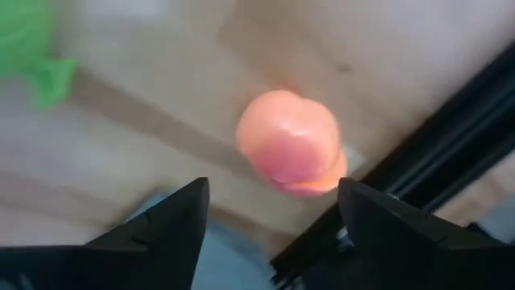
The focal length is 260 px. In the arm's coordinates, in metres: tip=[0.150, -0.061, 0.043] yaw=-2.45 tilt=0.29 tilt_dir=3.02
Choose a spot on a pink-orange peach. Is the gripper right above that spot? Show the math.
Pink-orange peach: pixel (288, 145)
Going straight down, the gripper lands at: (264, 147)
Error right in the image ≈ 0.011 m
Error up in the image ≈ 0.002 m
Image right, in the arm's axes = (cos(yaw), sin(yaw)) = (cos(-2.45), sin(-2.45)) = (-0.770, -0.638)
Image up, in the arm's axes = (-sin(yaw), cos(yaw)) = (0.638, -0.770)
Move = error right * image right + error up * image up = 0.011 * (-0.770, -0.638) + 0.002 * (0.638, -0.770) = (-0.007, -0.009) m
Goal = tip + move = (0.150, -0.061) + (-0.007, -0.009) = (0.143, -0.070) m
Length of the move = sqrt((-0.007)^2 + (-0.009)^2) = 0.011 m
Lined up (within 0.02 m)? 0.011 < 0.02, so yes
